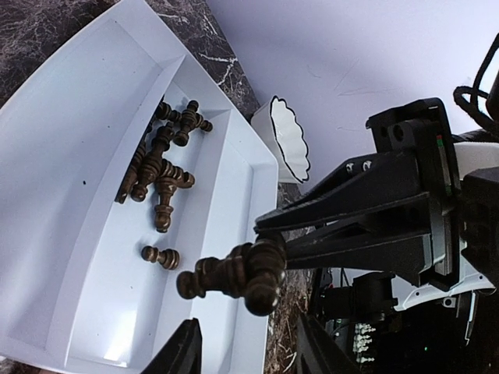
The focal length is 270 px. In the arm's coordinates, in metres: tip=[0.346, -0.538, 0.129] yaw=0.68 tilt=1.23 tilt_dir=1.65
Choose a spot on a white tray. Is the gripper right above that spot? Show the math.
White tray: pixel (70, 156)
Where the gripper would land: (107, 315)
Gap right in the image ≈ -0.049 m
Gap up in the image ≈ 0.094 m
Image right, in the arm's axes = (cos(yaw), sin(yaw)) = (cos(0.68), sin(0.68)) = (0.778, 0.629)
Image up, in the arm's axes = (-sin(yaw), cos(yaw)) = (-0.629, 0.778)
Move = gap right × image right + gap up × image up = -0.049 × (0.778, 0.629) + 0.094 × (-0.629, 0.778) = (-0.097, 0.042) m
Target = tip + move = (0.346, -0.538) + (-0.097, 0.042) = (0.249, -0.496) m
Distance to move = √((-0.097)² + 0.042²) = 0.106 m
Lined up (within 0.02 m)? 0.106 ≥ 0.02, so no
